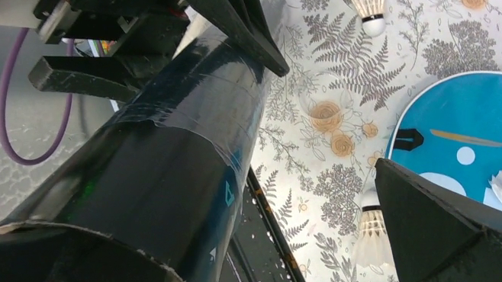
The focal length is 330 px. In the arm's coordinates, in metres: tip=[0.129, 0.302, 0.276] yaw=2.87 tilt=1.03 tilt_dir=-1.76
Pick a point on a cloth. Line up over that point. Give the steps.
Cloth: pixel (314, 202)
Going straight down, the gripper lands at: (312, 171)
Gap right in the picture ≈ 0.002 m
Gap up in the picture ≈ -0.038 m
Picture right, in the arm's axes = (cos(yaw), sin(yaw)) = (cos(2.87), sin(2.87)) = (-0.963, 0.268)
Picture up, in the arm's axes = (-sin(yaw), cos(yaw)) = (-0.268, -0.963)
Move = gap right × picture right + gap up × picture up = 0.002 × (-0.963, 0.268) + (-0.038) × (-0.268, -0.963) = (0.008, 0.037) m
New position = tip + move = (0.129, 0.302) + (0.008, 0.037) = (0.137, 0.339) m
Distance to move = √(0.008² + 0.037²) = 0.038 m
Lined up before the move (within 0.02 m)? 0.038 ≥ 0.02, so no
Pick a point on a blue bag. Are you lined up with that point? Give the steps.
Blue bag: pixel (501, 118)
Going straight down, the gripper lands at: (312, 171)
Gap right in the picture ≈ 0.219 m
Gap up in the picture ≈ 0.059 m
Picture right, in the arm's axes = (cos(yaw), sin(yaw)) = (cos(2.87), sin(2.87)) = (-0.963, 0.268)
Picture up, in the arm's axes = (-sin(yaw), cos(yaw)) = (-0.268, -0.963)
Move = gap right × picture right + gap up × picture up = 0.219 × (-0.963, 0.268) + 0.059 × (-0.268, -0.963) = (-0.227, 0.002) m
New position = tip + move = (0.129, 0.302) + (-0.227, 0.002) = (-0.098, 0.304) m
Distance to move = √((-0.227)² + 0.002²) = 0.227 m
Lined up (within 0.02 m)? 0.227 ≥ 0.02, so no
